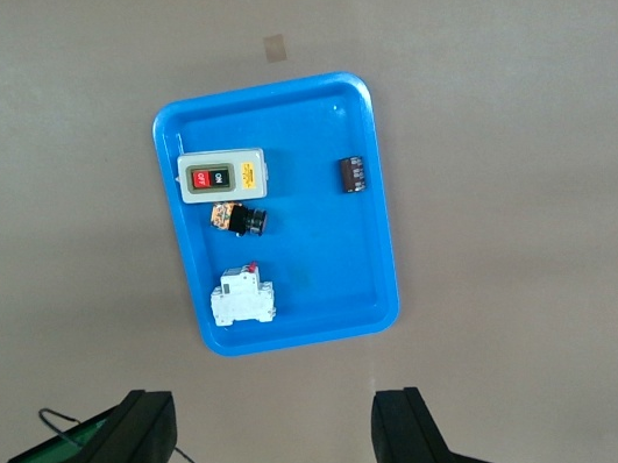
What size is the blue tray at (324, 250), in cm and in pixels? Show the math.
Physical span ≈ 32.8 cm
Edges: (256, 88), (303, 343)
Span in the image = sqrt((303 - 256)^2 + (343 - 88)^2) = 259 px
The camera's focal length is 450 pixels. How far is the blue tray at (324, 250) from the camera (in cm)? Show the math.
Depth = focal length * physical span / span in the image = 450 * 32.8 / 259 = 57.0 cm
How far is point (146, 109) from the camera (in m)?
0.555
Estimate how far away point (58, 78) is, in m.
0.545
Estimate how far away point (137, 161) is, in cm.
56.9
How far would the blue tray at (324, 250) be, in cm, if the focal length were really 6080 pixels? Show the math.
Depth = focal length * physical span / span in the image = 6080 * 32.8 / 259 = 770.0 cm
